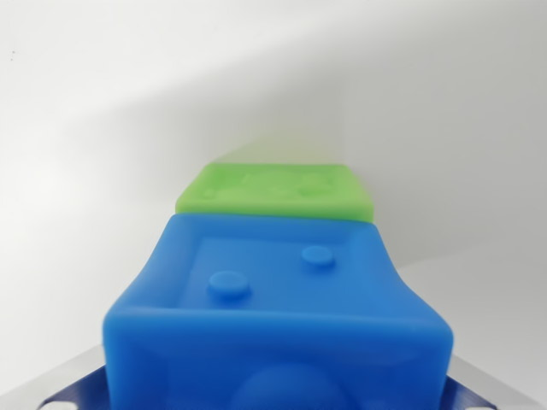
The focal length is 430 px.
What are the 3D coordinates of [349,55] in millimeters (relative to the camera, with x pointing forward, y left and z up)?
(154, -25, 53)

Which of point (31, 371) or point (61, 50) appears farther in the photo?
point (31, 371)

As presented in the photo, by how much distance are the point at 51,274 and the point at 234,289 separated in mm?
137

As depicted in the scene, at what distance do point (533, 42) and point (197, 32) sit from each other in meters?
0.118

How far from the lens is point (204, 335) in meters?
0.068

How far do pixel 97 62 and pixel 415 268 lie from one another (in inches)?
5.69

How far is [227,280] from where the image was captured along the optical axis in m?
0.076

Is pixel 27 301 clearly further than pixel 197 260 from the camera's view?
Yes

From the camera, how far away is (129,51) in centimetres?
15.4

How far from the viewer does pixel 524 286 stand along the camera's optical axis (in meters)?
0.181

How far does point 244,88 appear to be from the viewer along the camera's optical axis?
157 mm

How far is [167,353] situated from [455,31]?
142 mm

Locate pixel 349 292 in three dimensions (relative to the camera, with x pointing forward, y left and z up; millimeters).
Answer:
(78, -13, -16)

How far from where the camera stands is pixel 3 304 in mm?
184

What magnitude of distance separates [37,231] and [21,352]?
59mm

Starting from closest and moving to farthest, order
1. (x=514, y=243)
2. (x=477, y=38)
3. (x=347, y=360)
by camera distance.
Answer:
(x=347, y=360) < (x=477, y=38) < (x=514, y=243)

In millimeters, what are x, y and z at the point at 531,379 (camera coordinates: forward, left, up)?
(194, -112, -77)

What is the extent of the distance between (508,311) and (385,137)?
0.093 metres

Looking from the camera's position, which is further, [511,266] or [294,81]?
[511,266]

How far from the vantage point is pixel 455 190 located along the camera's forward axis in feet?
0.553

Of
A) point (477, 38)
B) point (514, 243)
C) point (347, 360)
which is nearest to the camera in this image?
point (347, 360)

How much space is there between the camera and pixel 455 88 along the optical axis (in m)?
0.157

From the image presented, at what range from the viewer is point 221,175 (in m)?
0.146
